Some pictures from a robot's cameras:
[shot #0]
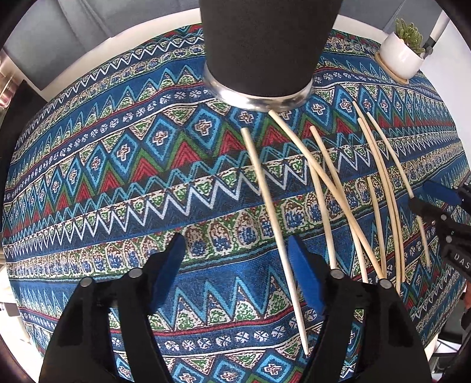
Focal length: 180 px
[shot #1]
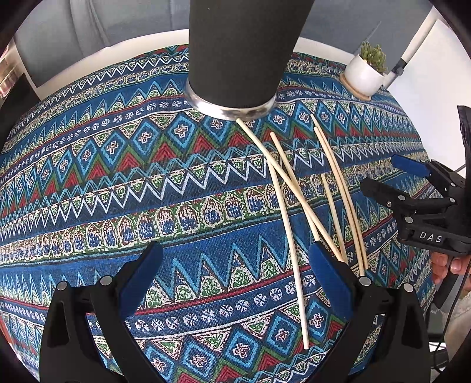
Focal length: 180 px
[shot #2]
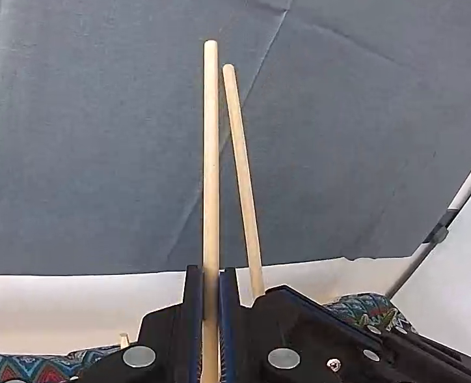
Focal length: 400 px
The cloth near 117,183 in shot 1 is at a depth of 14.2 centimeters.
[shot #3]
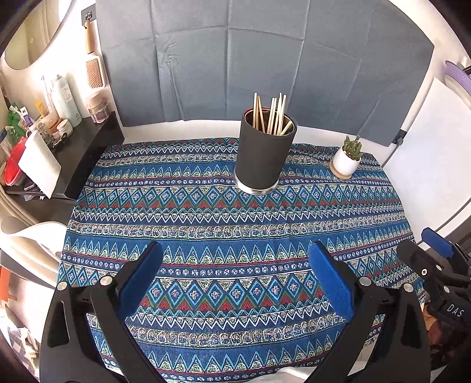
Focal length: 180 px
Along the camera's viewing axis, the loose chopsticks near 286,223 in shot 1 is 15.0 centimeters out.
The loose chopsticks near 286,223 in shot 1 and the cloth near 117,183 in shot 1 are 15.7 centimeters apart.
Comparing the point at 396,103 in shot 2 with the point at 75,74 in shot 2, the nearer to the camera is the point at 75,74 in shot 2.
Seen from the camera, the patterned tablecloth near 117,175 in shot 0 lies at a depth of 13.5 centimeters.
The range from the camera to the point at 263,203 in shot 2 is 44.3 centimeters.
